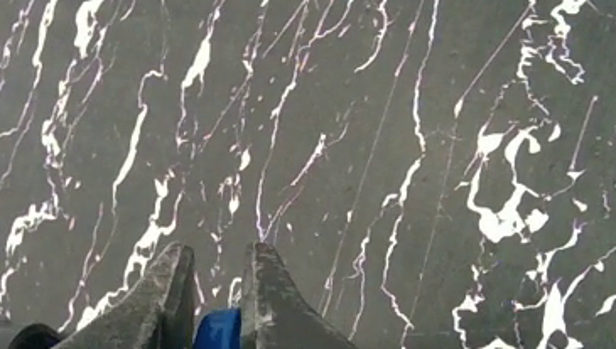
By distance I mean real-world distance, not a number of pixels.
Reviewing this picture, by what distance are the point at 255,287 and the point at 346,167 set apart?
0.665 feet

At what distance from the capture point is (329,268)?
309 millimetres

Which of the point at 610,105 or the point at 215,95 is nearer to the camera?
the point at 610,105

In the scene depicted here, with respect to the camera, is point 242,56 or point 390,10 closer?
point 390,10

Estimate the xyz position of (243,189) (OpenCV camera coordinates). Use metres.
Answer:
(-0.031, 0.007, 0.350)

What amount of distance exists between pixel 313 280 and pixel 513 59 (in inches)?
4.76

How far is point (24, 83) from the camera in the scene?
0.510 meters

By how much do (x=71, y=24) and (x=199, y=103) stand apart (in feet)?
0.508

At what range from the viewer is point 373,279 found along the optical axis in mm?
294

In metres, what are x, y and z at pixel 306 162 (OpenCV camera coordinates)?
(-0.001, -0.005, 0.328)

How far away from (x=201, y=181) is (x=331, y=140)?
3.26 inches

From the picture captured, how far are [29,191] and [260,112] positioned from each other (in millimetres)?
212

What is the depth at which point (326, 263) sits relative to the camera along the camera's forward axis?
0.311 m

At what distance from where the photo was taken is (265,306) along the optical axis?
0.104m

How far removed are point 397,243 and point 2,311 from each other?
309 millimetres

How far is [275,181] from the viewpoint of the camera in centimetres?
33.7

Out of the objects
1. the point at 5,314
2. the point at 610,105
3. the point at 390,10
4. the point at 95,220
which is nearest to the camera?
the point at 610,105

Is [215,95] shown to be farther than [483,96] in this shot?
Yes

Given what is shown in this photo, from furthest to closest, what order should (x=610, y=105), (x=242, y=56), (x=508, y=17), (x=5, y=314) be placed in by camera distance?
(x=5, y=314), (x=242, y=56), (x=508, y=17), (x=610, y=105)

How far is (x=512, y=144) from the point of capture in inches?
10.54

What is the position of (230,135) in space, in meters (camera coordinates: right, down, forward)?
(-0.039, -0.019, 0.362)

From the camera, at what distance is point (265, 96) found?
1.151ft

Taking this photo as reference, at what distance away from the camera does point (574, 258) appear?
9.70 inches
